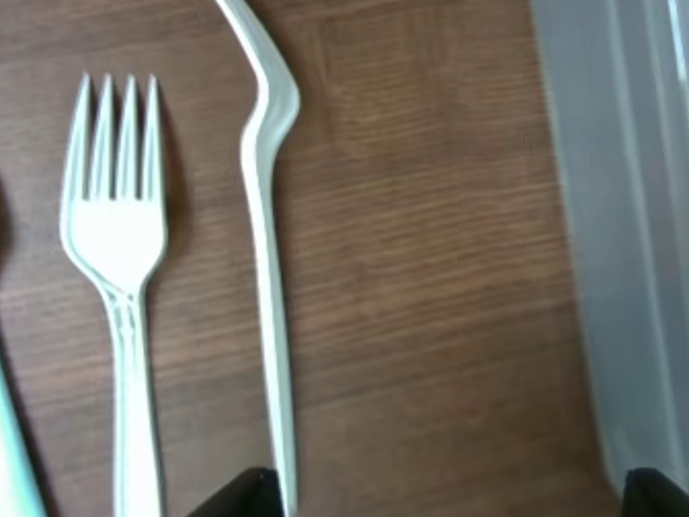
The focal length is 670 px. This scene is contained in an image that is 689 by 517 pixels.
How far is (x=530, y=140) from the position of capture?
210 mm

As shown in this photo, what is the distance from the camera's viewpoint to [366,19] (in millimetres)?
207

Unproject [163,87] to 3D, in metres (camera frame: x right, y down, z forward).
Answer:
(-0.052, -0.051, 0.209)

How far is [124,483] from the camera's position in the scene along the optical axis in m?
0.216

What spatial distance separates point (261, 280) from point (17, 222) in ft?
0.234

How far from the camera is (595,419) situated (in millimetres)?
217

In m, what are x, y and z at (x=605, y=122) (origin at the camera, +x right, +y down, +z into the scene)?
(0.086, -0.045, 0.209)

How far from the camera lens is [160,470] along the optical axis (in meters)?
0.217

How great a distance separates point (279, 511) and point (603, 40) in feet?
0.404

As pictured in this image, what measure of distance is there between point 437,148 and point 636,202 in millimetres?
79

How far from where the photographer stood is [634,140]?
0.138 meters

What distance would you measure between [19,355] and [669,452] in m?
0.186

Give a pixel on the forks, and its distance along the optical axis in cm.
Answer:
[115, 243], 20.5 cm

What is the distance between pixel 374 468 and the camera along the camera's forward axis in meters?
0.218

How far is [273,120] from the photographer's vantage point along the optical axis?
207 millimetres
